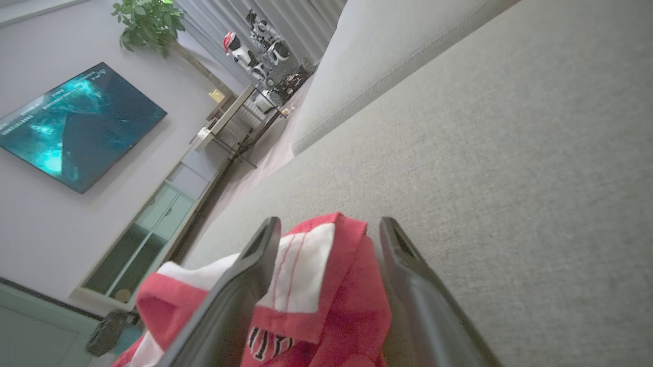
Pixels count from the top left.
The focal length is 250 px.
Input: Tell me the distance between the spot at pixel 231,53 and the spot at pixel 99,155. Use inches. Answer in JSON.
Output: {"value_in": 82.0}
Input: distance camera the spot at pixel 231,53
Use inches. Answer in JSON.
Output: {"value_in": 128.1}
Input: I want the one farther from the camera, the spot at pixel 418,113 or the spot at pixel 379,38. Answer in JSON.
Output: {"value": "spot at pixel 379,38"}
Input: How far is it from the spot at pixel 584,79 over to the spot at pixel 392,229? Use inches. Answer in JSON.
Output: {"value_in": 6.1}
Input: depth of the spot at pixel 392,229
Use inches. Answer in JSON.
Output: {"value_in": 4.1}
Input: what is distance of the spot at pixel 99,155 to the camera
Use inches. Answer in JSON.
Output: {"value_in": 80.5}
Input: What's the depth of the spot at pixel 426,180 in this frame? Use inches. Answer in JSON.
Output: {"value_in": 7.1}
